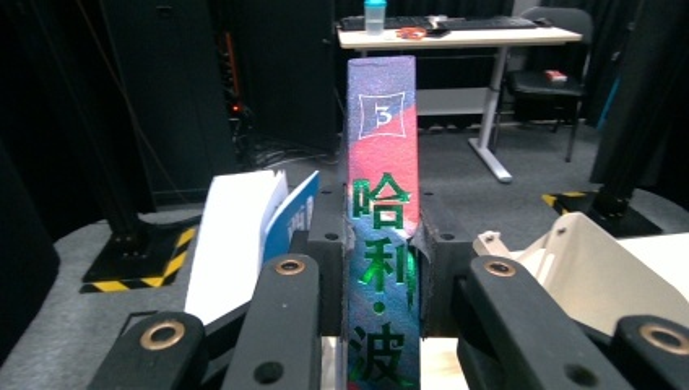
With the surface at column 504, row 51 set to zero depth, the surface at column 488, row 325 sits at -1.75 metres.
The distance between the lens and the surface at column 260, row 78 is 1.90 metres.
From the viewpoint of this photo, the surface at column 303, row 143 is 2.03 metres away.
